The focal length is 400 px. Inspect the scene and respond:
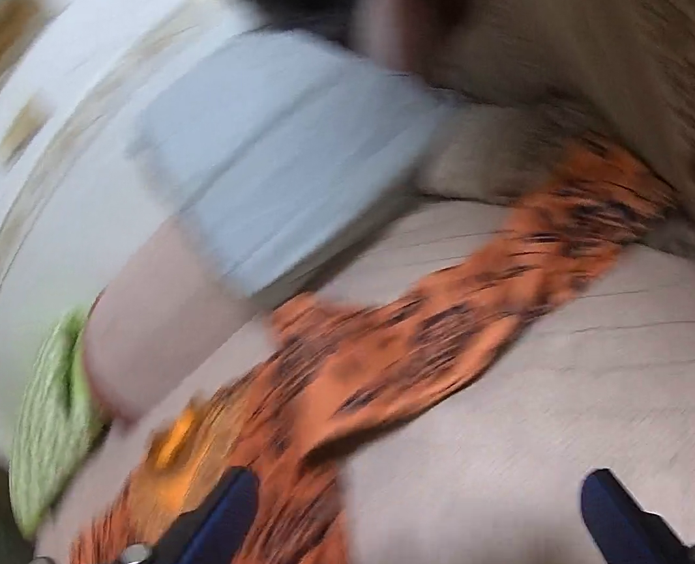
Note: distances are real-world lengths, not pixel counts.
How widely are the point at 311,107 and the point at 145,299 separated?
1.419ft

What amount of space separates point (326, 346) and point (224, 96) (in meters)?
0.50

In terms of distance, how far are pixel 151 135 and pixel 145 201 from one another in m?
0.25

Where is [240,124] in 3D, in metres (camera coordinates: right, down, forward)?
(-0.164, -0.237, 0.560)

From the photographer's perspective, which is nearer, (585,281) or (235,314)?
(585,281)

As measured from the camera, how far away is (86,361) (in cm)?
71.6

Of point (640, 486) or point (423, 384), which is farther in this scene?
point (423, 384)

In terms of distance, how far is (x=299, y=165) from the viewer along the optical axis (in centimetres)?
52.3

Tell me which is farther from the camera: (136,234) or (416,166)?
(136,234)

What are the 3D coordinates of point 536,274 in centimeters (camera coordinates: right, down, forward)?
(13.9, -0.8, 27.7)

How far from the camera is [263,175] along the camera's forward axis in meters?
0.53

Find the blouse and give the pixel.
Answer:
[292, 544]

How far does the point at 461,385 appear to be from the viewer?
0.28 meters

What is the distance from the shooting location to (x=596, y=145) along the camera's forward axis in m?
0.29

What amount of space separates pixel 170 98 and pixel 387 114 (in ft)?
1.47

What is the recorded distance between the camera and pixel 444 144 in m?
0.49

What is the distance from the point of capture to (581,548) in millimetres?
146

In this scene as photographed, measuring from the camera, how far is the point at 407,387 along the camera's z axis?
0.28 meters
